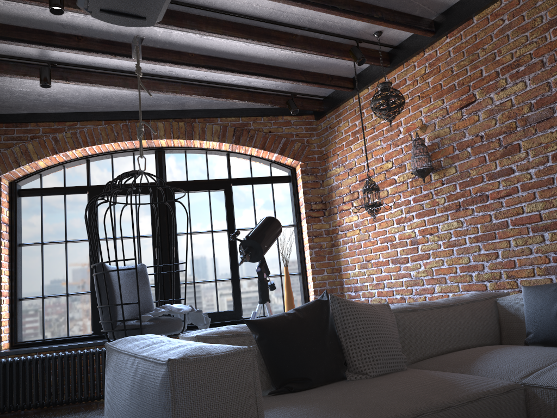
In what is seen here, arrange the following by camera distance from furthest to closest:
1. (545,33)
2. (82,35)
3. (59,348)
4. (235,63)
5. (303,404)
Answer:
(59,348)
(235,63)
(82,35)
(545,33)
(303,404)

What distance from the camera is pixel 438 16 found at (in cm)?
364

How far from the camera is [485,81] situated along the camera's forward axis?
3329mm

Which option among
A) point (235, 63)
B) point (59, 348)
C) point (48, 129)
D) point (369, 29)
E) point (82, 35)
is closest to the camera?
point (82, 35)

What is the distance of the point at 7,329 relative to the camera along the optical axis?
4453mm

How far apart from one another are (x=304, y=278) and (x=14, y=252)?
286 cm

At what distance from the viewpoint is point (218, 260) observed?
1665 inches

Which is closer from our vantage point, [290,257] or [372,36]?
[372,36]

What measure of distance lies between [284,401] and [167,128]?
3.64m

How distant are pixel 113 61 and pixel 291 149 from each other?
77.6 inches

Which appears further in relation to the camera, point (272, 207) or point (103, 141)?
point (272, 207)

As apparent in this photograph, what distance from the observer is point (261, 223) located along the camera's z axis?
4.14 meters

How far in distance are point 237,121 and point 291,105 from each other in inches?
25.8

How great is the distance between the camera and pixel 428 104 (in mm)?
3797

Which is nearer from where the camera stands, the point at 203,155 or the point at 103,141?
the point at 103,141

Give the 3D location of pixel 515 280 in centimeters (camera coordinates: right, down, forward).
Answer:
(154, 44, 314)

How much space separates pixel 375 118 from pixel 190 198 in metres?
39.5

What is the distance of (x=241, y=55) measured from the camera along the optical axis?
3942 mm

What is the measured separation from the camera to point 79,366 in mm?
4124

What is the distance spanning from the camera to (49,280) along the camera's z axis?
38.4 meters

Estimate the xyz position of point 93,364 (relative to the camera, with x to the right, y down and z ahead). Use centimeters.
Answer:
(-161, 133, 419)

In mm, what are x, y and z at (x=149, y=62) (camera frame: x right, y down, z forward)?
(-982, -1138, 3665)

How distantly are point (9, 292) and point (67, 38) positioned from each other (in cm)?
252
